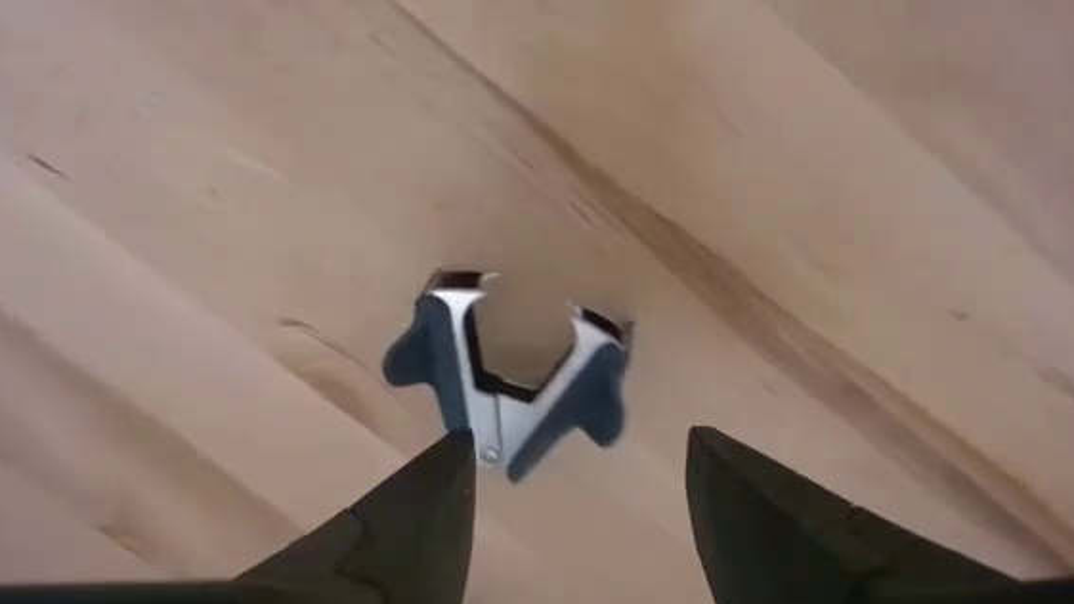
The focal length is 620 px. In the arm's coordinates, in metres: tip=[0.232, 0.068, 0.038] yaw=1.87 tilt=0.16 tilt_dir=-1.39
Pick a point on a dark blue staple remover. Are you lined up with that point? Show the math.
Dark blue staple remover: at (515, 392)
Going straight down, the gripper lands at: (597, 389)
Error right in the image: about -0.019 m
Error up in the image: about -0.006 m
Image right, in the arm's axes = (cos(yaw), sin(yaw)) = (cos(1.87), sin(1.87)) = (-0.295, 0.956)
Image up, in the arm's axes = (-sin(yaw), cos(yaw)) = (-0.956, -0.295)
Move = error right * image right + error up * image up = -0.019 * (-0.295, 0.956) + (-0.006) * (-0.956, -0.295) = (0.011, -0.016) m
New position = tip + move = (0.232, 0.068) + (0.011, -0.016) = (0.243, 0.052) m
Length of the move = sqrt(0.011^2 + (-0.016)^2) = 0.019 m
Lined up (within 0.02 m)? 0.019 < 0.02, so yes
